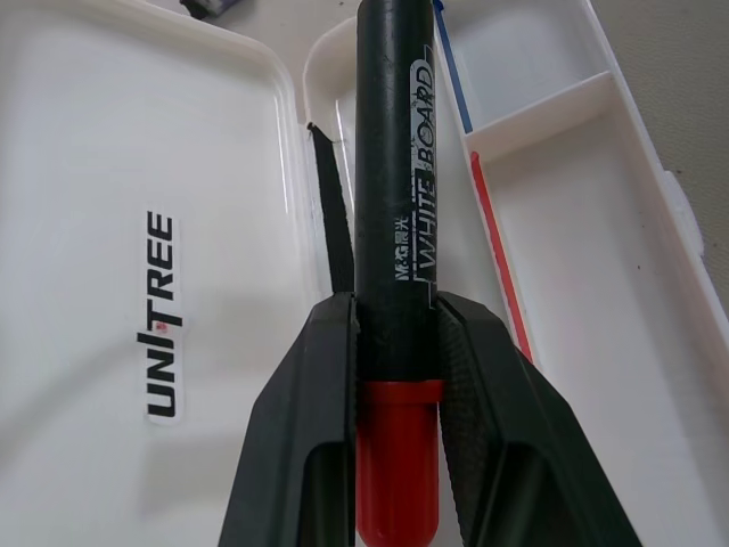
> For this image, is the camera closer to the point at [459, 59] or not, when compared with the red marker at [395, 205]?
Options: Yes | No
No
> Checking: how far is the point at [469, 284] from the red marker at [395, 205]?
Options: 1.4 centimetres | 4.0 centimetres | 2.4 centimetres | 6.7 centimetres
4.0 centimetres
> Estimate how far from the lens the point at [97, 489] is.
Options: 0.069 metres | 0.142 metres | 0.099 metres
0.099 metres
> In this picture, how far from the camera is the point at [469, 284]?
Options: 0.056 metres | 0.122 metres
0.122 metres
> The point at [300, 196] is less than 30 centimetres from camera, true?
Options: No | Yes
Yes
